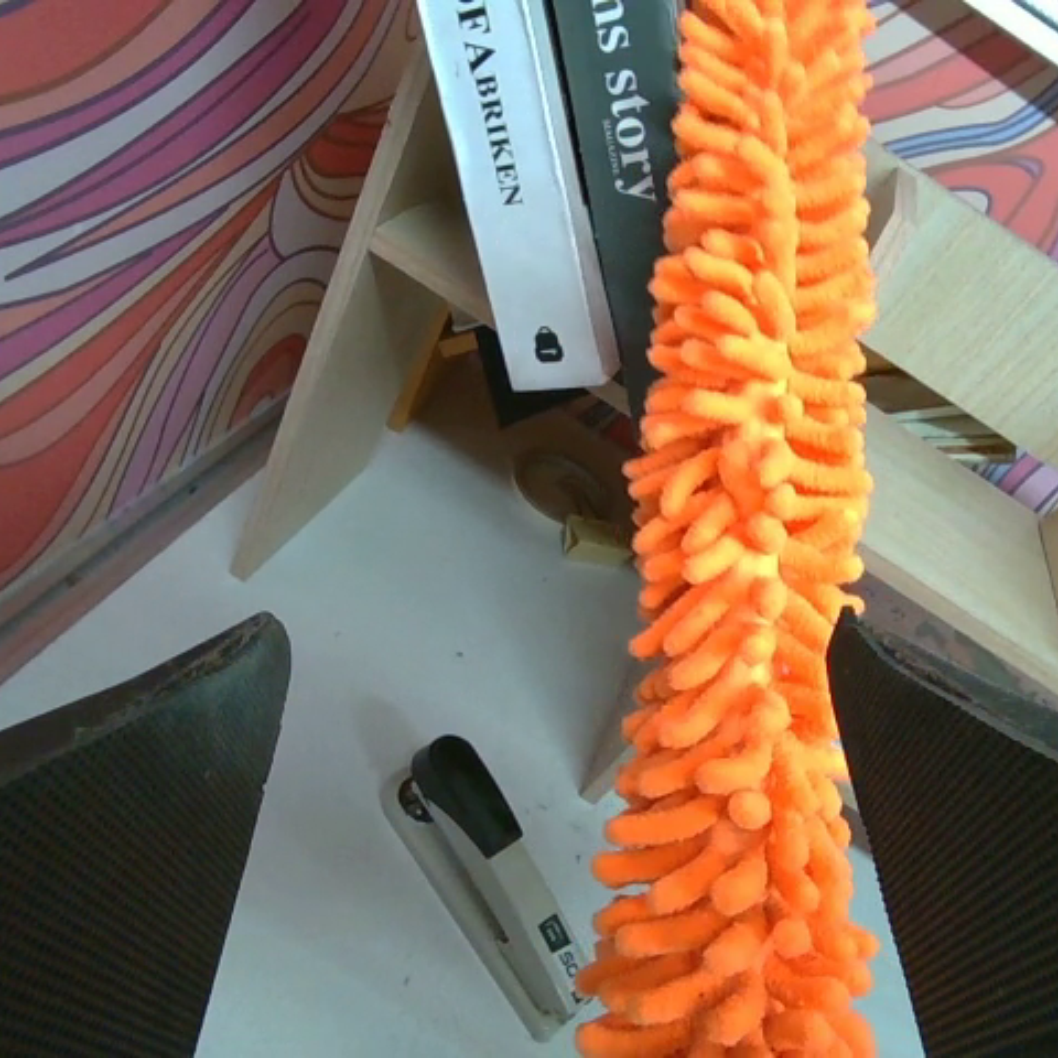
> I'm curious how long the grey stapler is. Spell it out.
Fourteen centimetres.
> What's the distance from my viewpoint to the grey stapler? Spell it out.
Forty-three centimetres.
